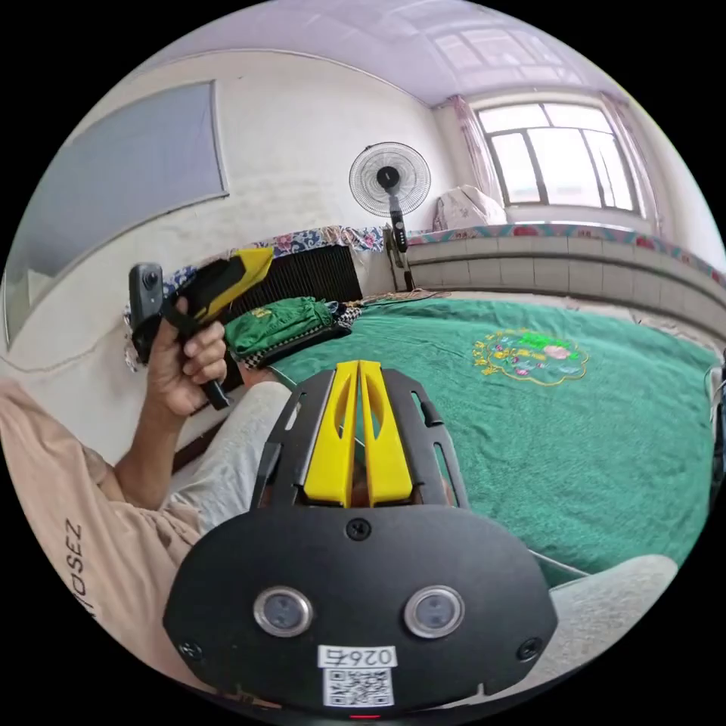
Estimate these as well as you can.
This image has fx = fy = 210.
Query: Compute the depth of the point at [491, 284] in camera coordinates.
Result: The depth is 1.66 meters.
Query: Which is more close to camera, the point at [355, 218] or the point at [386, 465]?
Result: The point at [386, 465].
Query: Relative to the camera, is the point at [398, 441] farther off than the point at [275, 245]?
Result: Nope.
Query: In the actual world, the point at [275, 245] is how far from the point at [389, 413]?
Result: Around 1.67 meters, point to point.
Query: Work out how far the point at [389, 413] is from the camera's viewpoint.
Result: About 0.09 meters from the camera.
Query: Tell me how far into the scene the point at [494, 242] sits, measured from the camera.
Result: I'd estimate 1.43 meters.
Query: How far are the point at [494, 242] and the point at [355, 218] from each other?
Result: Somewhere around 1.37 meters.
